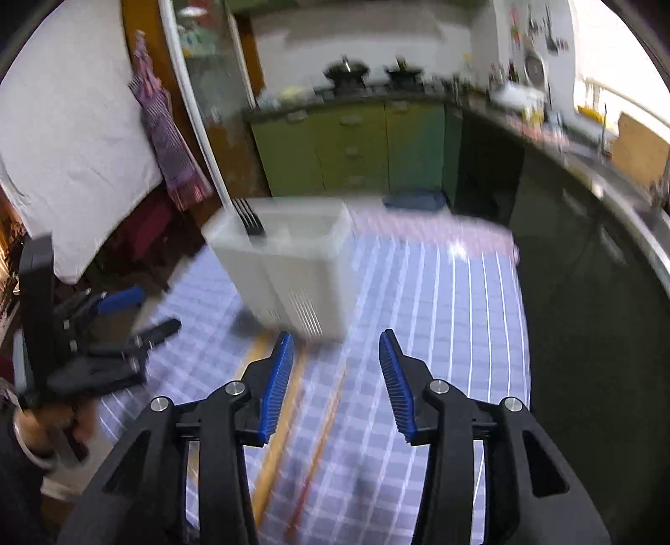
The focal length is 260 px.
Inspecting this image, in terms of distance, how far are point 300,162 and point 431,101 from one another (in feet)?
3.217

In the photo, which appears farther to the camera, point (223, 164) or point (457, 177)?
point (457, 177)

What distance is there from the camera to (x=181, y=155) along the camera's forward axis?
3.318 feet

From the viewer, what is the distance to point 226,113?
1.199 m

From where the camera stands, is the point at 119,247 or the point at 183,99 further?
the point at 119,247

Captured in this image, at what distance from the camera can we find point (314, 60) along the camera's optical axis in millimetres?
1488

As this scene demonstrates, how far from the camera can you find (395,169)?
1.670 metres

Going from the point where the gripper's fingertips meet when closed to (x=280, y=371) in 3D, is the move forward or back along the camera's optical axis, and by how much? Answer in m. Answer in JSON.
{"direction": "back", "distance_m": 0.037}

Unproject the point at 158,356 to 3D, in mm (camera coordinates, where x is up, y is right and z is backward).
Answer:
(-128, -280, -333)

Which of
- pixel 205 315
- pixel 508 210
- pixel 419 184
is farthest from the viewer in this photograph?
pixel 419 184

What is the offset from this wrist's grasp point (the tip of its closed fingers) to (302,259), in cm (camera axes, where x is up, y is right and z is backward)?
(5.1, -2.6, -7.9)

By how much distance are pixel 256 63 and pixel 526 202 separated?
204.6 cm

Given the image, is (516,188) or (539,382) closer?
(539,382)

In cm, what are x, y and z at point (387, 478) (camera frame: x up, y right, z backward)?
(-20.1, 5.5, -19.5)

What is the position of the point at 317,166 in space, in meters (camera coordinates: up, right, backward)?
(0.766, -0.108, -1.683)

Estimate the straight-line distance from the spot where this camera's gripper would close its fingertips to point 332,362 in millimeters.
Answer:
182

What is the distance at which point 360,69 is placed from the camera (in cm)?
128.3

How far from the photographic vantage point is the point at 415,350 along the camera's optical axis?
29.2 cm

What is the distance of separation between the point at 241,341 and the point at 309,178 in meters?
1.631

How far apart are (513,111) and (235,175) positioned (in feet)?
5.258

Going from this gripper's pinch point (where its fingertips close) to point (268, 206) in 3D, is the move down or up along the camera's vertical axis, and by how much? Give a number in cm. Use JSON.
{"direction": "up", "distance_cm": 11.2}

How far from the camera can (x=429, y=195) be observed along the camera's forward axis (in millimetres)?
1811

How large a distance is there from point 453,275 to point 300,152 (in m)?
1.554

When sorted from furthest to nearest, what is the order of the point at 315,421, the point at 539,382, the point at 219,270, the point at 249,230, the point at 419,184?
the point at 419,184, the point at 539,382, the point at 219,270, the point at 249,230, the point at 315,421

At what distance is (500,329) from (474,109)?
1.206m

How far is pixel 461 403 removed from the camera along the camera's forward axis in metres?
0.073

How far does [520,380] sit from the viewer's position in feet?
0.761
